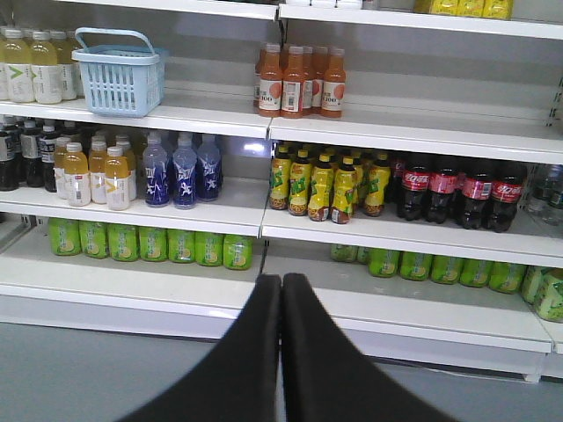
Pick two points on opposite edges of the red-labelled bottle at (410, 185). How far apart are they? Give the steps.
Actual span ~ 7.0 cm
Endpoints: (402, 183), (425, 189)
Span in the image = sqrt((425 - 402)**2 + (189 - 183)**2) = 24 px
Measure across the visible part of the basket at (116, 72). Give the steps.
Actual span ~ 23.9 cm
Endpoints: (80, 70), (164, 76)
Span in the image = sqrt((164 - 80)**2 + (76 - 70)**2) = 84 px
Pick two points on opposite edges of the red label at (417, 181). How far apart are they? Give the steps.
Actual span ~ 7.5 cm
Endpoints: (402, 179), (427, 183)
Span in the image = sqrt((427 - 402)**2 + (183 - 179)**2) = 25 px
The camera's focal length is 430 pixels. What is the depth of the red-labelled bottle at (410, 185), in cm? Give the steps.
Depth = focal length * actual span / span in the image = 430 * 7.0 / 24 = 125.4 cm
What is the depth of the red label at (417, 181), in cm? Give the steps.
Depth = focal length * actual span / span in the image = 430 * 7.5 / 25 = 129.0 cm
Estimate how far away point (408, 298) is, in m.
1.422
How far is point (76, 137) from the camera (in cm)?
134.1
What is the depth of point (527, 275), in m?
1.431
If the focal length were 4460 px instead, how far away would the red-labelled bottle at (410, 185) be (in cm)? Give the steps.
Depth = focal length * actual span / span in the image = 4460 * 7.0 / 24 = 1300.8 cm
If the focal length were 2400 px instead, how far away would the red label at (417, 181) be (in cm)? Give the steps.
Depth = focal length * actual span / span in the image = 2400 * 7.5 / 25 = 720.0 cm
